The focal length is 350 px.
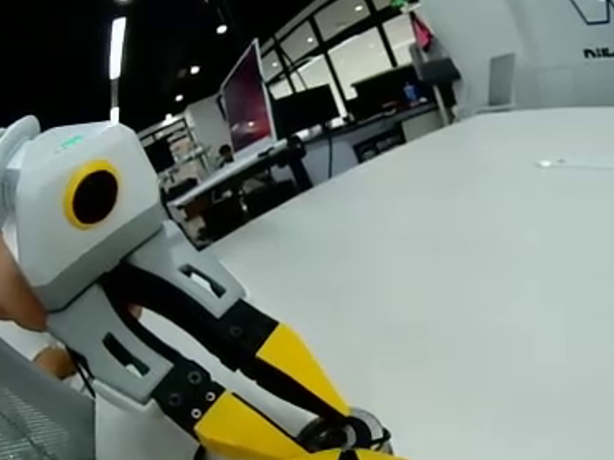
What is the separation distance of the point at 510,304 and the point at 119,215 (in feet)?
0.704

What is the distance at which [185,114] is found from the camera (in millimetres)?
4777

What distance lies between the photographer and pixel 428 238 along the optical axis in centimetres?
30.5

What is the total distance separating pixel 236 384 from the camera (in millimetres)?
215

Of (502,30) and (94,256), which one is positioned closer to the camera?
(94,256)

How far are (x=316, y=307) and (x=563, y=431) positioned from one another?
199 millimetres

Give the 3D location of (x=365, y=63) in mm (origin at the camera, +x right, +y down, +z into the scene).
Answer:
(611, -1921, 3623)

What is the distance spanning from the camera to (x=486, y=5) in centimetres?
161.6

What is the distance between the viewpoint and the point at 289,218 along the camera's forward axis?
1.792ft

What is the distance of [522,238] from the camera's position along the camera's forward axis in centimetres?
24.2

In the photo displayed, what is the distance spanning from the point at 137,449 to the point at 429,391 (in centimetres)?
19.5

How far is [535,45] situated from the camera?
147.8 cm

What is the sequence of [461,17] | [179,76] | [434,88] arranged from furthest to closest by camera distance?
[179,76] > [434,88] > [461,17]

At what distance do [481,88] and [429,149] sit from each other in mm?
1737

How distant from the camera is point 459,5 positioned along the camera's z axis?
1779mm

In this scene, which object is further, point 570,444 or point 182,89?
point 182,89

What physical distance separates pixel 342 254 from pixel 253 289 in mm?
97

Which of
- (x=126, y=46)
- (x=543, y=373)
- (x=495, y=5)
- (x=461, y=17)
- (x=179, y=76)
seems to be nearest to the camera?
(x=543, y=373)

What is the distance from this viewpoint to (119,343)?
0.125m

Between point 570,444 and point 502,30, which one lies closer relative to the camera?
point 570,444

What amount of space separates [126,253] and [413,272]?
203mm

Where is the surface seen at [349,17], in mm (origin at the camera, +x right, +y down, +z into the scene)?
(402, -2466, 3452)

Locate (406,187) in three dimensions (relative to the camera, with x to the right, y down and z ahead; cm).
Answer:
(13.8, -6.2, 47.4)
